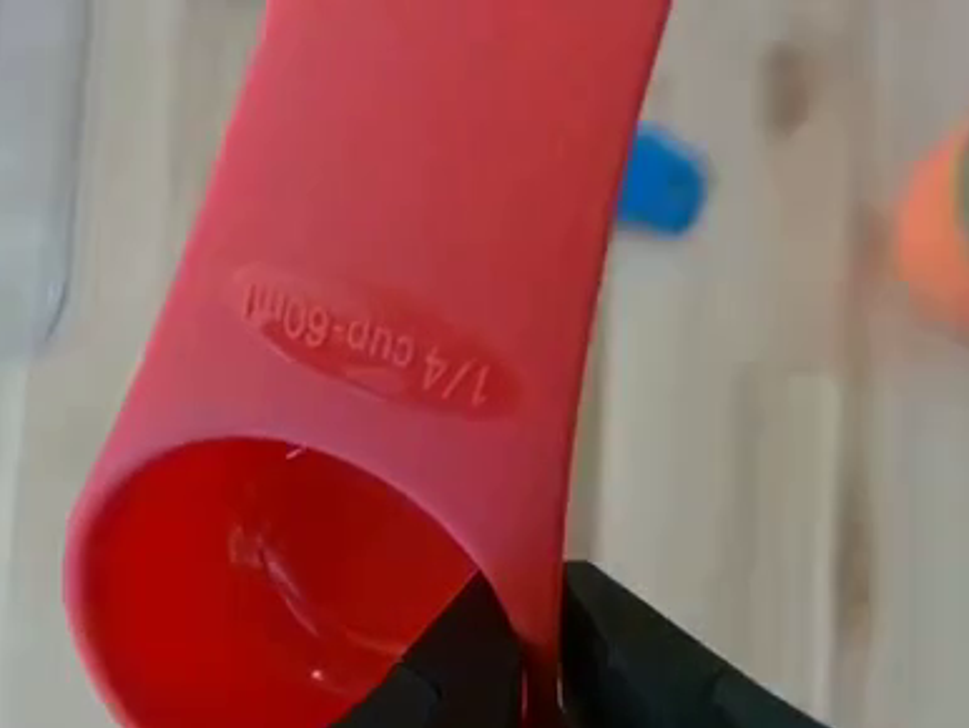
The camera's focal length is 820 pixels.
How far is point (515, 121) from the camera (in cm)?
7.9
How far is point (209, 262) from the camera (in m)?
0.083
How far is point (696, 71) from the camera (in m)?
0.314
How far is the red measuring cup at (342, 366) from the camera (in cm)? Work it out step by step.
Actual size ≈ 4.5 cm
Endpoints: (153, 336), (576, 405)
Size in the image = √((576 − 153)² + (405 − 336)²) = 429 px
Distance = focal length × actual size ÷ size in the image = 820 × 4.5 ÷ 429 = 8.6 cm
